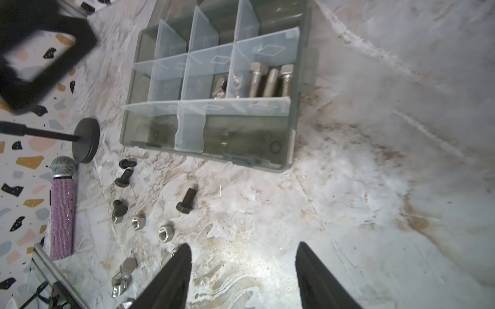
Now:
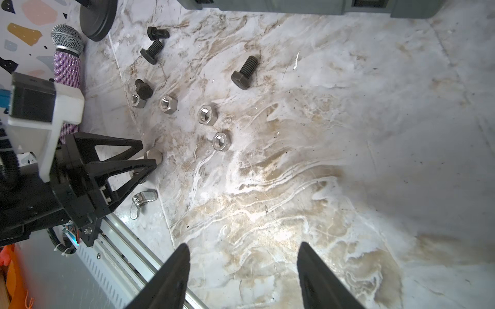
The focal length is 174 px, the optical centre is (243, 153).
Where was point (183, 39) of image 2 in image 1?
[146, 167]
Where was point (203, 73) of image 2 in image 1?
[161, 195]
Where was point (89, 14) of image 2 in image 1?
[78, 147]
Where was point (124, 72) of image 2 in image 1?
[106, 190]
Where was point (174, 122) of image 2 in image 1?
[144, 236]
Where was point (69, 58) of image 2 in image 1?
[63, 183]
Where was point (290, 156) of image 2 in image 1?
[226, 268]
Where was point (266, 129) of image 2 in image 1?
[207, 245]
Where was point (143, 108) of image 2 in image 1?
[121, 222]
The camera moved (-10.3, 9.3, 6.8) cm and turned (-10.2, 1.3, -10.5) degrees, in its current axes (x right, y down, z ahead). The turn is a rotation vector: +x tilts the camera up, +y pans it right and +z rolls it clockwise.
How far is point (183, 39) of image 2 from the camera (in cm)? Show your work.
In image 1: (146, 167)
Lens distortion: small, but non-square pixels can throw off triangulation
Depth by eye ≈ 26.4 cm
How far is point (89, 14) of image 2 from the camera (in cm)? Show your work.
In image 1: (78, 147)
Lens distortion: small, but non-square pixels can throw off triangulation
Depth by eye ≈ 35.5 cm
